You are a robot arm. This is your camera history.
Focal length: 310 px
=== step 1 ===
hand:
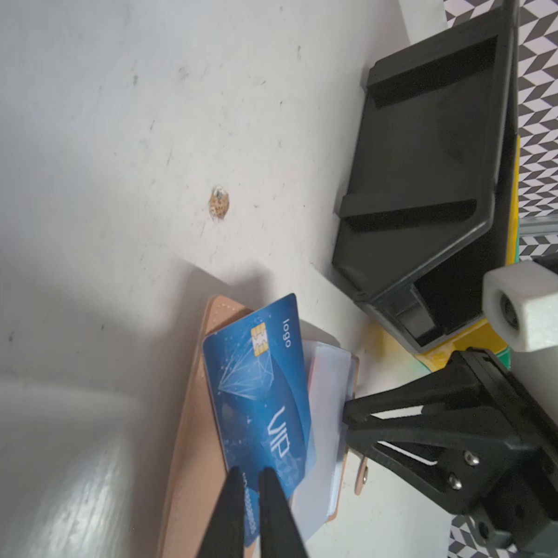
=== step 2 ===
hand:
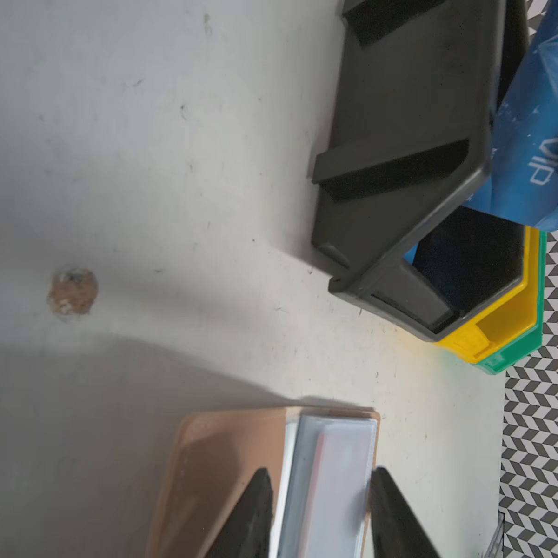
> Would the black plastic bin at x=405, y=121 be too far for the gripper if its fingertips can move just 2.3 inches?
yes
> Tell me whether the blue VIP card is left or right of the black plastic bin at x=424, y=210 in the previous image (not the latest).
left
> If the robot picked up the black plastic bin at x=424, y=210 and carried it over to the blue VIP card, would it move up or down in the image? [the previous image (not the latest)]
down
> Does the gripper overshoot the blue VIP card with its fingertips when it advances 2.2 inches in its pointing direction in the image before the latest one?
yes
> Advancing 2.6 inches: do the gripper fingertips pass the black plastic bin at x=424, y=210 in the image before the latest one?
no
